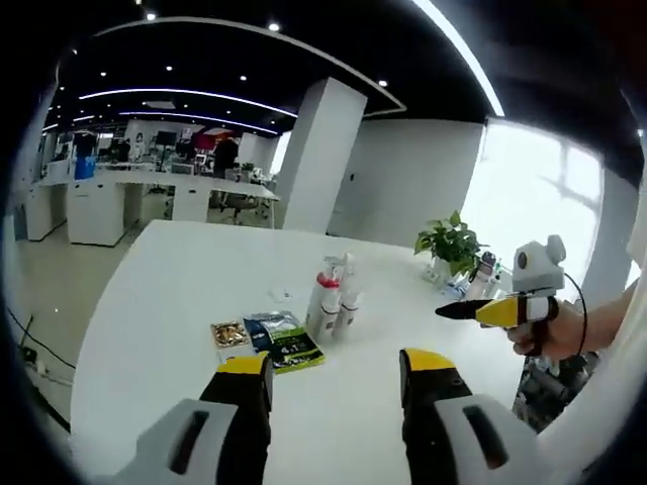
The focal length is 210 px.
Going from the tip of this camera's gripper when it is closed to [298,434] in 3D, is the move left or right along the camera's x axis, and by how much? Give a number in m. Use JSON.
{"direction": "left", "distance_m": 0.044}

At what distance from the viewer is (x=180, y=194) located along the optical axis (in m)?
1.660

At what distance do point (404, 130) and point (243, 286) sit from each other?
3276 mm

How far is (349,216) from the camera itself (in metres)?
3.605

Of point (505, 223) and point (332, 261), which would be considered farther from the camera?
point (505, 223)

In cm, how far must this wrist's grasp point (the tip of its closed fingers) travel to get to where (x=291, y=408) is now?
21.9

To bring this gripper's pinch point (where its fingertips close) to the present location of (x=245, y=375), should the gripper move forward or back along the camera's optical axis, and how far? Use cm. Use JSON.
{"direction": "back", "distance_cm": 4.6}

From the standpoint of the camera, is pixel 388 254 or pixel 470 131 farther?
pixel 470 131

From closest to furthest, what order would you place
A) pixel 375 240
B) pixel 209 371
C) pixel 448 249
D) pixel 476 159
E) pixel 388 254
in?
pixel 209 371
pixel 448 249
pixel 388 254
pixel 476 159
pixel 375 240

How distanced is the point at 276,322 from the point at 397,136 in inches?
131.14

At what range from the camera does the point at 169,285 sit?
1.295ft

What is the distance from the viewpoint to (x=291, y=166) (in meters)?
2.647

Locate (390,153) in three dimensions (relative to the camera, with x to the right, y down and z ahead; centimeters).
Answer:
(88.4, -159.6, 295.2)

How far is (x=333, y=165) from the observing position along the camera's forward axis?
2712 millimetres

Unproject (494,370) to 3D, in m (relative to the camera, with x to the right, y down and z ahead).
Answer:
(0.460, 0.326, 0.413)

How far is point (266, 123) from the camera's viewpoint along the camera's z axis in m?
5.088

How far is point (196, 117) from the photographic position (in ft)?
13.447

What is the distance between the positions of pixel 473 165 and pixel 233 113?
19.168 feet

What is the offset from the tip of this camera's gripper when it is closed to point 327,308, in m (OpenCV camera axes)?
(-0.009, 0.045, 0.258)

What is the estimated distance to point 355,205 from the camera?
3502 millimetres

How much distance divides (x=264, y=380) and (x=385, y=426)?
0.293 meters

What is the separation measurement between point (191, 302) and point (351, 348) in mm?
359

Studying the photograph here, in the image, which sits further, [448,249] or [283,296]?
[448,249]

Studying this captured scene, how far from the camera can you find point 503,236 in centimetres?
175.4

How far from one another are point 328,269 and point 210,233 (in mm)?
611

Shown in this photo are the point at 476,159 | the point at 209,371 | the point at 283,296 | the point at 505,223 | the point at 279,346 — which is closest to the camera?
the point at 209,371

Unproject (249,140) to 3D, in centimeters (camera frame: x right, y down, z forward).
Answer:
(-247.9, -338.9, 527.2)
